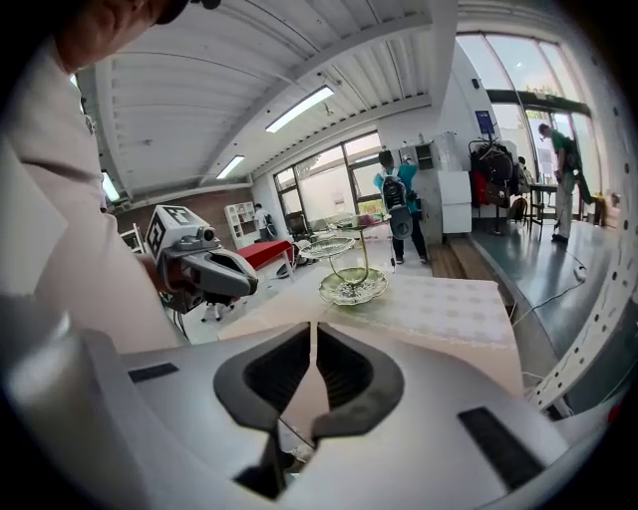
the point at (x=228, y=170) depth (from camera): 3.03 m
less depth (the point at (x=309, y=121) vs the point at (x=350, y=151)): The point at (x=309, y=121)
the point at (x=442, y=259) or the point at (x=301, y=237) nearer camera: The point at (x=442, y=259)
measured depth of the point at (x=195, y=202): 3.67 m
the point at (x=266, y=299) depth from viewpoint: 2.15 m
